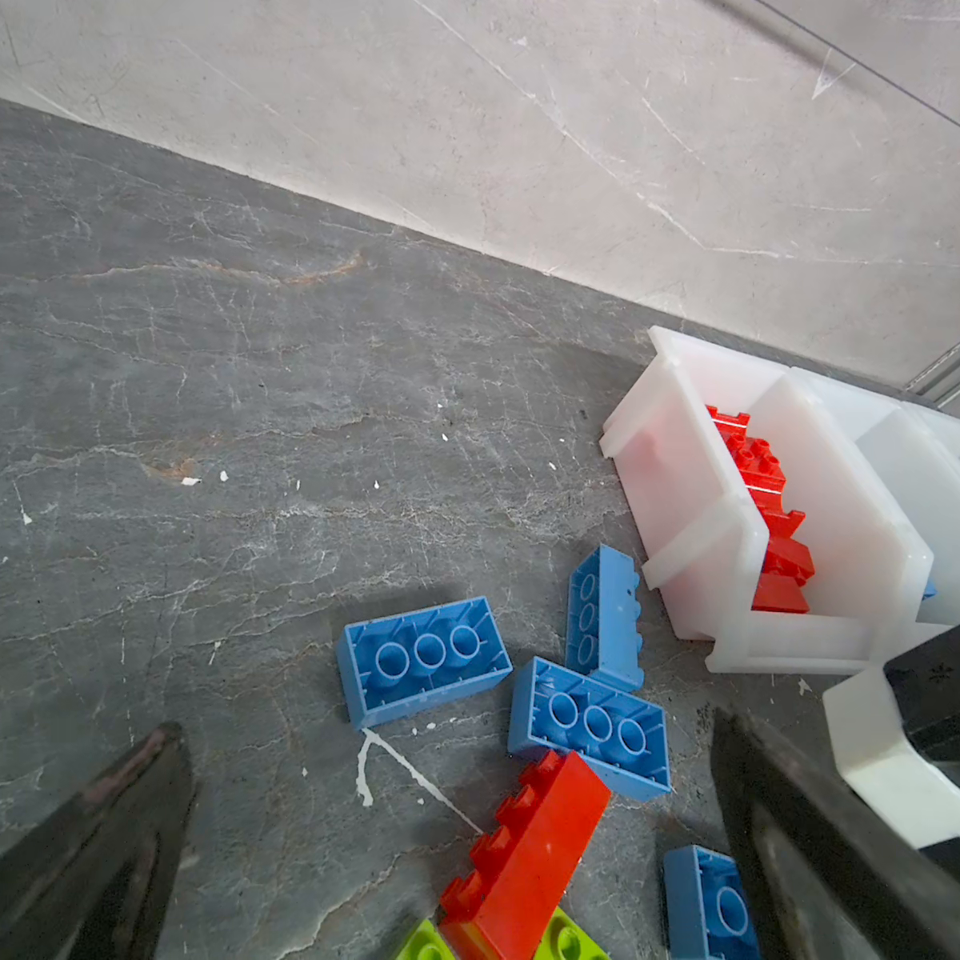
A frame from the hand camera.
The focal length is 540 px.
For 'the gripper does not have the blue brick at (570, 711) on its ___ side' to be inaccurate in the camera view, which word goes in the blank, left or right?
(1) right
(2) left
1

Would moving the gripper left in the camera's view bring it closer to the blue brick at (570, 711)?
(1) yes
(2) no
2

